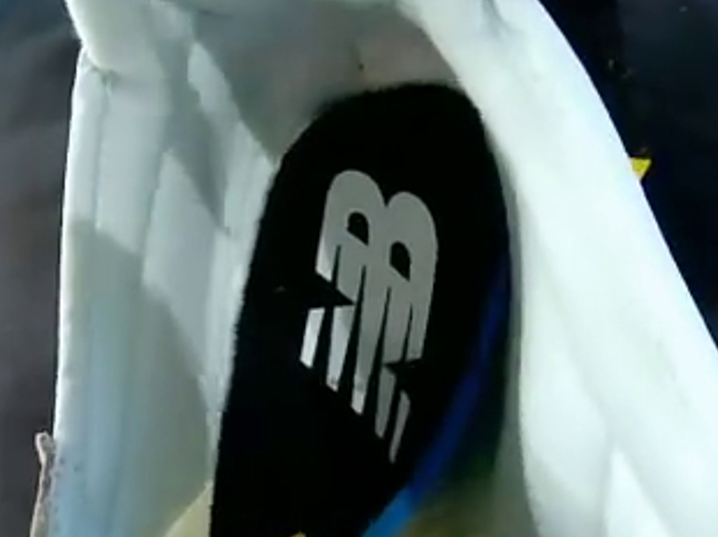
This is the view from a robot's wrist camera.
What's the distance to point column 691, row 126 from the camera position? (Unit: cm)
The z-distance from the camera to point column 691, row 126 is 13.6 centimetres.
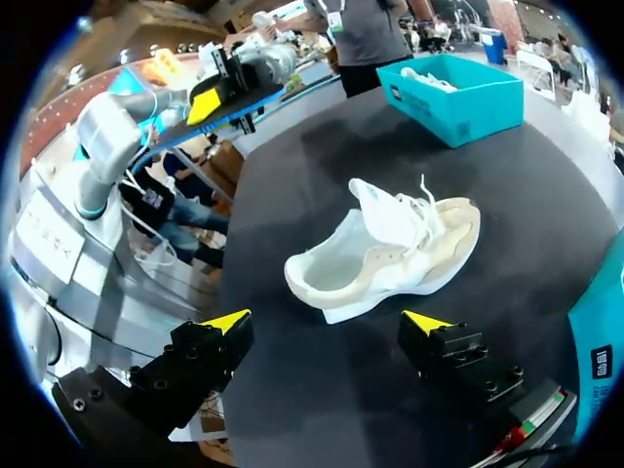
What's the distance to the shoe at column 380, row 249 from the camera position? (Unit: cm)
The z-distance from the camera to the shoe at column 380, row 249 is 21.1 centimetres.
